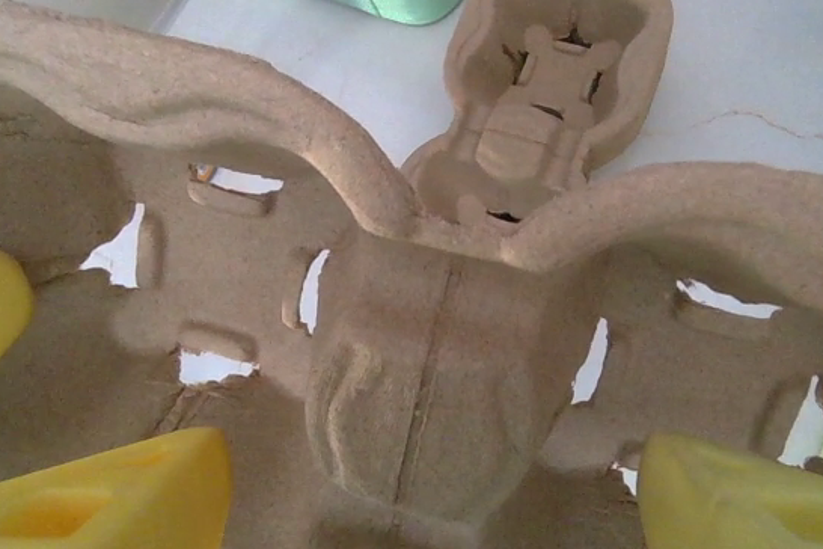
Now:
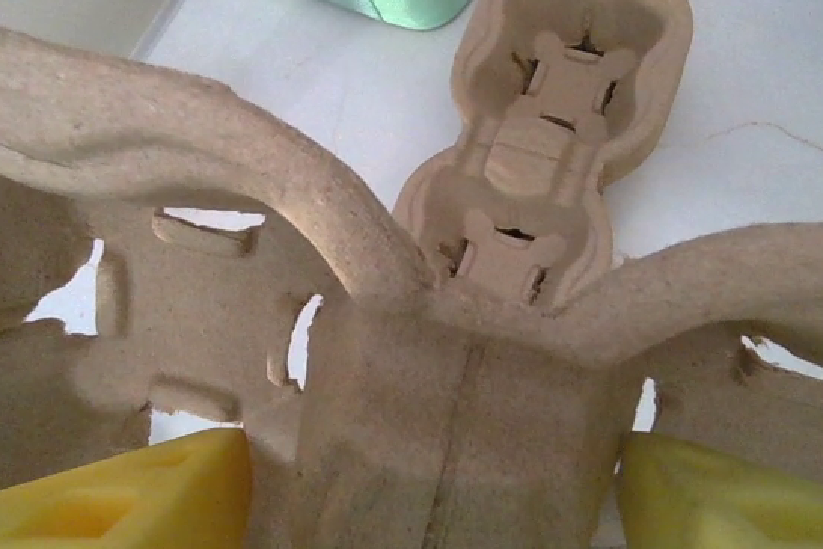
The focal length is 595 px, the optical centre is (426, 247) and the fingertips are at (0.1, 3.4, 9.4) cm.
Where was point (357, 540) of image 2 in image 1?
[361, 420]
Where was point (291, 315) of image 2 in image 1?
[303, 267]
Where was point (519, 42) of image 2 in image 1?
[509, 35]
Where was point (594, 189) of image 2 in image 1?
[579, 171]
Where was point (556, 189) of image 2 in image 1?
[544, 172]
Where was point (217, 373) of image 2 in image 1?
[239, 319]
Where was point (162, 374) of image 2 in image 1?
[190, 321]
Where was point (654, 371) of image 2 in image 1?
[606, 312]
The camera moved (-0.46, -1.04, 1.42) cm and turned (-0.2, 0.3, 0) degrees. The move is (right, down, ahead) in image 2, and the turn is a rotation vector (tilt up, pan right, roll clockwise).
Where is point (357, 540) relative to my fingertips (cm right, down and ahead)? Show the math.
Match in image 1: (361, 420)
Lens distortion: small
Without the rotation = (361, 420) rotated by (0.2, -0.3, 0) degrees = (358, 418)
Disparity in y = 418 - 540 = -122 px
Pixels from centre = 418 - 247 = 171 px
Depth = (focal length * move down - pixels from centre * move ahead) / disparity = (595 * (-1.04) - 171 * 1.42) / (-122) = (-618.8 - 242.82) / (-122) = -861.62 / (-122) = 7.1 cm
Right of the camera = (x - centre x) * depth / focal length = (357 - 426) * 7.1 / 595 = -0.8 cm
Down from the camera = (y - centre y) * depth / focal length = (540 - 247) * 7.1 / 595 = 3.5 cm
From the fingertips = (right, down, depth) - fingertips = (-0.8, 3.5, 7.1) - (0.1, 3.4, 9.4) = (-0.9, 0.1, -2.3) cm
If I closed now, would that point be between the fingertips? yes
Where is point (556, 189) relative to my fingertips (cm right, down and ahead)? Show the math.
Match in image 1: (544, 172)
Lens distortion: small
Without the rotation = (544, 172) rotated by (0.2, -0.3, 0) degrees = (541, 170)
Disparity in y = 170 - 189 = -19 px
Pixels from centre = 170 - 247 = -77 px
Depth = (focal length * move down - pixels from centre * move ahead) / disparity = (595 * (-1.04) - (-77) * 1.42) / (-19) = (-618.8 - (-109.34)) / (-19) = -509.46 / (-19) = 26.8 cm
Right of the camera = (x - centre x) * depth / focal length = (556 - 426) * 26.8 / 595 = 5.9 cm
Down from the camera = (y - centre y) * depth / focal length = (189 - 247) * 26.8 / 595 = -2.6 cm
From the fingertips = (right, down, depth) - fingertips = (5.9, -2.6, 26.8) - (0.1, 3.4, 9.4) = (5.8, -6.0, 17.4) cm
If I closed now, would that point be between the fingertips? no
